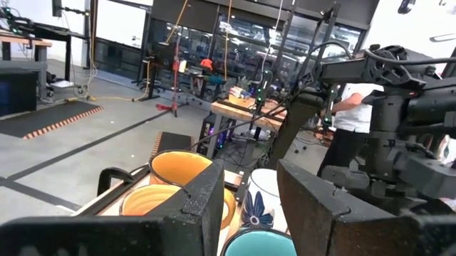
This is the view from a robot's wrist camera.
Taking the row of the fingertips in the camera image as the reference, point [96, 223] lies below it.
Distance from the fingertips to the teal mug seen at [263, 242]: 182 mm.
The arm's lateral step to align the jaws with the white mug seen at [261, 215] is 34 mm right.
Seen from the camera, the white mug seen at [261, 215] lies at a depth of 330 mm.
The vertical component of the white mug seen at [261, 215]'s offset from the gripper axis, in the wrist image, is 173 mm down.
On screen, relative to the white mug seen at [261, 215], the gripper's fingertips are higher.
